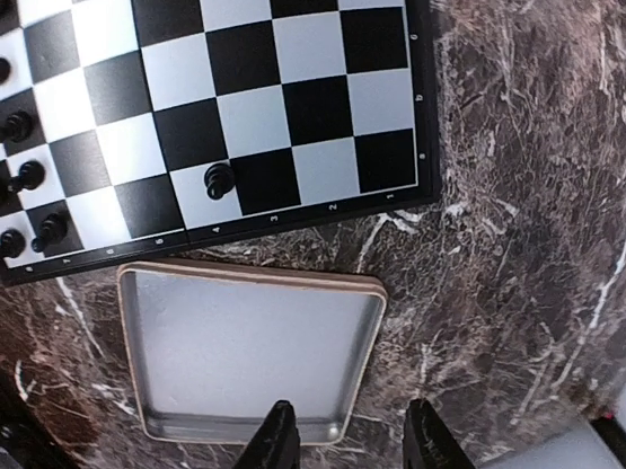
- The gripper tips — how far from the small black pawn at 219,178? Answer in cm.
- It's 12.8 cm.
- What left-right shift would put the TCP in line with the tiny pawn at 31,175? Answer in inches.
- 6.3 in to the left, approximately.
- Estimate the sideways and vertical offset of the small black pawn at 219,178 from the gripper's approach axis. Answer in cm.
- Go 6.4 cm to the left and 3.0 cm up.
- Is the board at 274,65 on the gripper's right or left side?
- It's left for the board at 274,65.
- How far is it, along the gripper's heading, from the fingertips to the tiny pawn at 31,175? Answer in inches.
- 3.1 in forward.
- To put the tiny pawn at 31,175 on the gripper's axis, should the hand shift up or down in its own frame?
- In the gripper's own frame, the vertical direction toward the tiny pawn at 31,175 is up.
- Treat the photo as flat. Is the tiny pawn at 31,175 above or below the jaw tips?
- The tiny pawn at 31,175 appears above the jaw tips in the photo.
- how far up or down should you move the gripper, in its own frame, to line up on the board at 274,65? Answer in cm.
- The up/down offset of the board at 274,65 from the tool axis, in the gripper's own frame, is 8.1 cm up.
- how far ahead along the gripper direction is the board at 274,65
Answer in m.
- Approx. 0.114 m.
